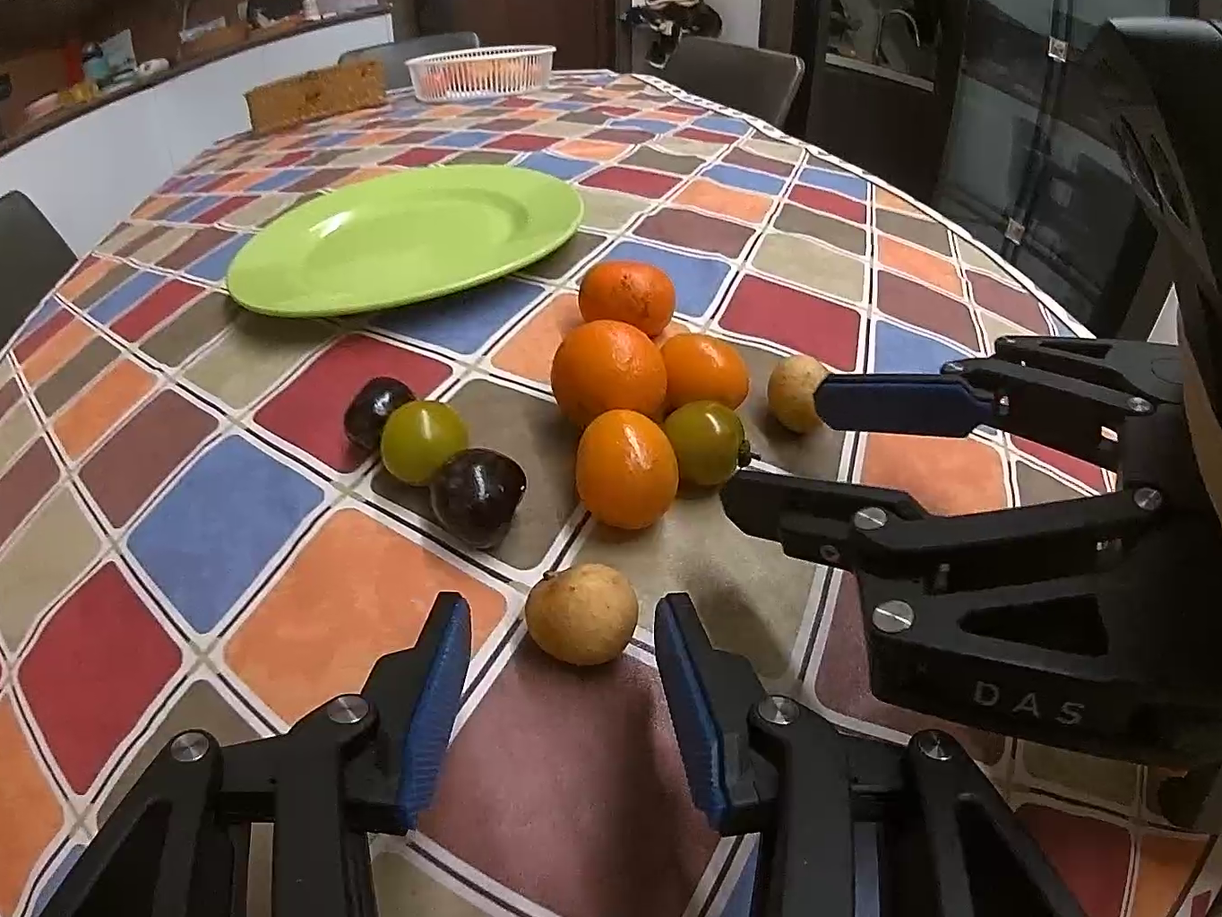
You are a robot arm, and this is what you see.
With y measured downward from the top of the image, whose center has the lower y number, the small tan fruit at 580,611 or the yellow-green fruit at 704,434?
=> the yellow-green fruit
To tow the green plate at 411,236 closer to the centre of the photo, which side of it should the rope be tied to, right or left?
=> right
